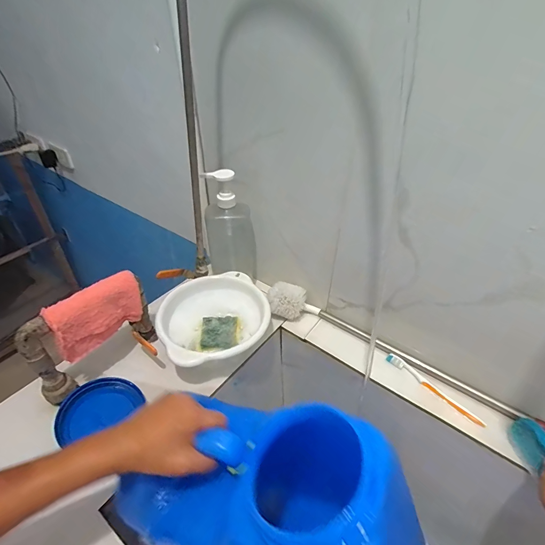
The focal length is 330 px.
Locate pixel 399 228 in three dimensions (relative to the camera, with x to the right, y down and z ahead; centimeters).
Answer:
(19.6, -6.8, 50.9)

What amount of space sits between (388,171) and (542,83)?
185 mm

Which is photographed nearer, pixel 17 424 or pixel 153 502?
pixel 153 502

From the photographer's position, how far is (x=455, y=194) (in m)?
0.450

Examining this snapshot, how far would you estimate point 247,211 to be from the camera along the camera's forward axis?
649 mm

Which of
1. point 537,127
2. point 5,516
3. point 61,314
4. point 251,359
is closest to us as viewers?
point 5,516

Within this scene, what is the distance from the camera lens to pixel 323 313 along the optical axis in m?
0.706

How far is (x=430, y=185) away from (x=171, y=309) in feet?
1.595

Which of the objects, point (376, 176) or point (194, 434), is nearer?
point (194, 434)

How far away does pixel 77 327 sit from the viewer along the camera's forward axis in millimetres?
498

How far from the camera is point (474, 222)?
0.450 meters

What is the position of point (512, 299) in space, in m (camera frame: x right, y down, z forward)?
(0.333, 0.038, 0.462)

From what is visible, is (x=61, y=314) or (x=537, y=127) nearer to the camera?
(x=537, y=127)

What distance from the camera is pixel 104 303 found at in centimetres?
51.6

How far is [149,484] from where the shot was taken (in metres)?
0.361

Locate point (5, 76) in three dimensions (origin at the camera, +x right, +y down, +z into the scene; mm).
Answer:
(-803, -590, 997)

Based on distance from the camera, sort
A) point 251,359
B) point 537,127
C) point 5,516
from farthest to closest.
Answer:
1. point 251,359
2. point 537,127
3. point 5,516

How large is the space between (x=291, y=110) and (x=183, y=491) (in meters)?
0.577

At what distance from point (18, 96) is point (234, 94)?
965mm

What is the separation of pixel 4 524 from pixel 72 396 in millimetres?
240

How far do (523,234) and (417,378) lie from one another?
0.300 m

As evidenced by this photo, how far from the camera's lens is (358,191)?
518mm

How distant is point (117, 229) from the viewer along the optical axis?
147.1 centimetres
